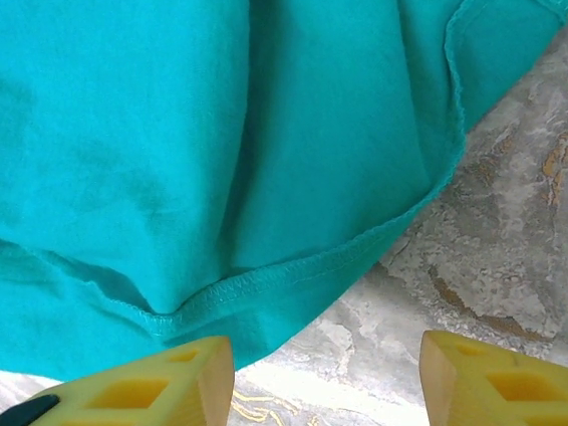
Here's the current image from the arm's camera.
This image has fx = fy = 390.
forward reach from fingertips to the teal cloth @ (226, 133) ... 4.1 centimetres.
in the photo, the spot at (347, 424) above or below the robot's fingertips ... Below.
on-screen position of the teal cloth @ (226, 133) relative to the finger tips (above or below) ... Above.
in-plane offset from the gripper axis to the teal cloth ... Left: 2.9 centimetres and up: 4.2 centimetres.
